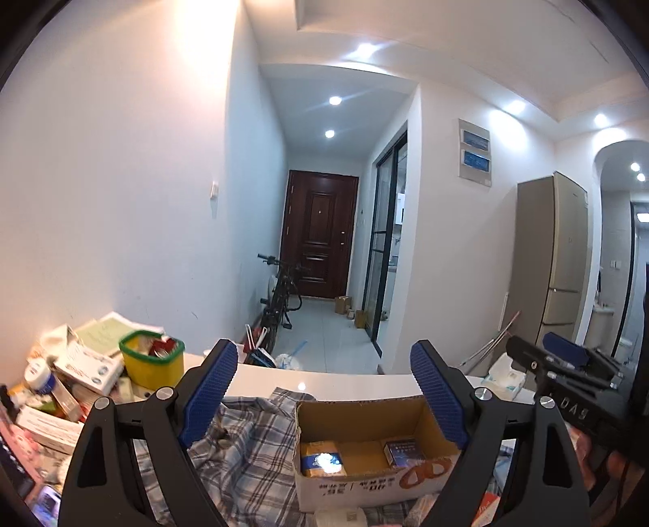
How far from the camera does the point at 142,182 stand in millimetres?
638

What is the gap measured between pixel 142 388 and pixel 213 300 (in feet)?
3.79

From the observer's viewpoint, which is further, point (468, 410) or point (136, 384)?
point (136, 384)

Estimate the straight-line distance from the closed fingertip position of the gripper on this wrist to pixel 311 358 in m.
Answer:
2.18

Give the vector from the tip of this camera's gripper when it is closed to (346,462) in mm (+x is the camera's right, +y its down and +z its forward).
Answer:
(33, 245, 161)

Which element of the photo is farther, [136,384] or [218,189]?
[218,189]

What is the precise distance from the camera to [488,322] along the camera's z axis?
1.68m

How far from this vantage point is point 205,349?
1.34 m

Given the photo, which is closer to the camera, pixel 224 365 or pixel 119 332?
pixel 224 365

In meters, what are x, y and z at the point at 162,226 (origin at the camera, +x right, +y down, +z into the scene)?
(-0.636, -0.186, 0.818)

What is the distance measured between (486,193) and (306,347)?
7.002 ft

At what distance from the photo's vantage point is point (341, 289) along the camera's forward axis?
14.235ft

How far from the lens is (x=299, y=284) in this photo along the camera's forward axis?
430.1 centimetres

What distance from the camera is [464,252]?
62.90 inches

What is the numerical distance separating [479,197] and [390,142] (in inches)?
49.34

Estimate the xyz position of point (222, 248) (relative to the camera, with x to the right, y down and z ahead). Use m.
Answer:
(-0.664, -0.164, 1.527)

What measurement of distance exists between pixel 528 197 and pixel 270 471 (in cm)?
220.4

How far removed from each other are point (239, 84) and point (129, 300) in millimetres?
1399

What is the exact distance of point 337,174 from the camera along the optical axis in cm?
407.5

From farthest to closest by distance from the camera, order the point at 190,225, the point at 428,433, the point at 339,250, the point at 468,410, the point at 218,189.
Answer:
the point at 339,250
the point at 218,189
the point at 190,225
the point at 428,433
the point at 468,410

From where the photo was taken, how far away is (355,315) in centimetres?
332.4

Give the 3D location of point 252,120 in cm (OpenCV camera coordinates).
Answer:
(-56.0, -119.7, 161.9)

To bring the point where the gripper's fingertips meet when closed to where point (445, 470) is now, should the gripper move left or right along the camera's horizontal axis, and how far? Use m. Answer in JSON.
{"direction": "right", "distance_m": 0.150}

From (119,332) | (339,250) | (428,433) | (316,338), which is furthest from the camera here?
(339,250)

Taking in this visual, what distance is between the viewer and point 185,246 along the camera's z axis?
1035mm

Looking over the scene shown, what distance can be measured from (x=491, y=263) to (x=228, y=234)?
1.95 meters

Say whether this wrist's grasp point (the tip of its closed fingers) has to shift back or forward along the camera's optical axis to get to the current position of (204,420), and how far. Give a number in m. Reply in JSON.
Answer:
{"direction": "back", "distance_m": 0.058}
